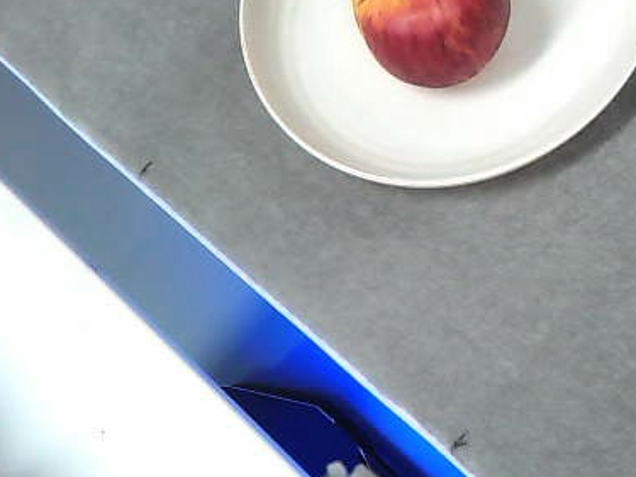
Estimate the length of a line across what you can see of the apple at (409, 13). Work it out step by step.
Physical size ≈ 6.7 cm
Endpoints: (355, 13), (509, 13)
Apparent size = 509 - 355 = 154 px
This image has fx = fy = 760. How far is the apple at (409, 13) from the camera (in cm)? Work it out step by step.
Distance = focal length * physical size / apparent size = 760 * 6.7 / 154 = 33.1 cm
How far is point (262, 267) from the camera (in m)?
0.380
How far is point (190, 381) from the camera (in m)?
0.375
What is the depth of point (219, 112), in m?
0.405
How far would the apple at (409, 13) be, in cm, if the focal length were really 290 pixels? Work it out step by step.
Distance = focal length * physical size / apparent size = 290 * 6.7 / 154 = 12.6 cm
